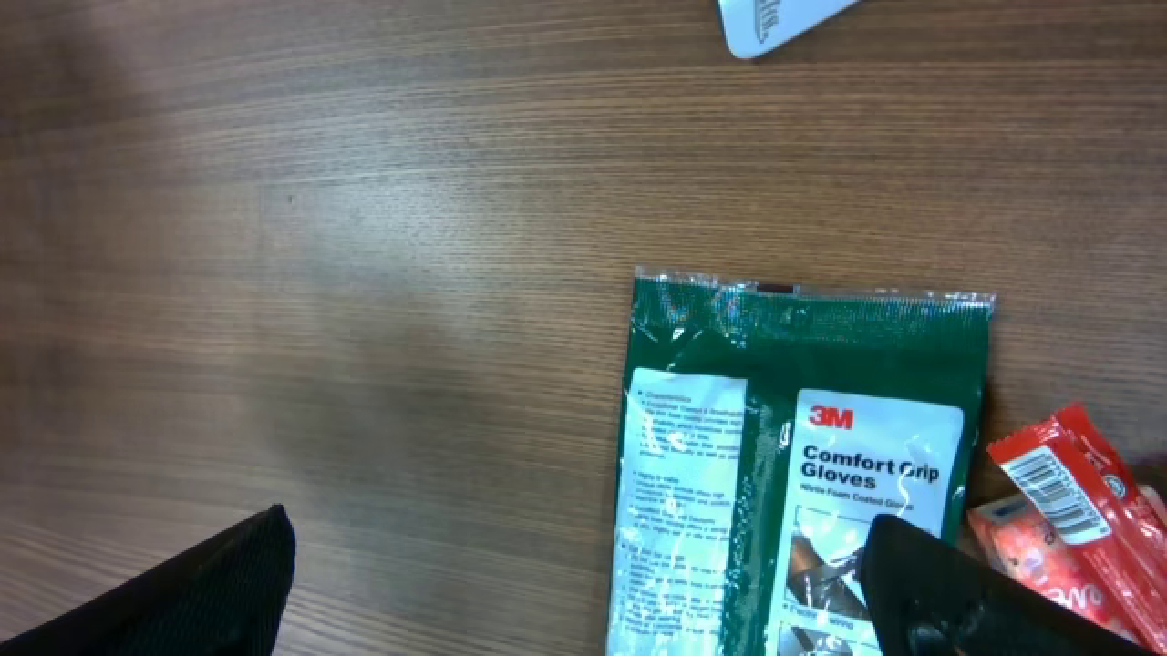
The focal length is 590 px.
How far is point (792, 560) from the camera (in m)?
0.236
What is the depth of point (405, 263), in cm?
30.0
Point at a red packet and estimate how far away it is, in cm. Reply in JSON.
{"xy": [1040, 456], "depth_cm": 20.2}
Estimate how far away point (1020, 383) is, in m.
0.230
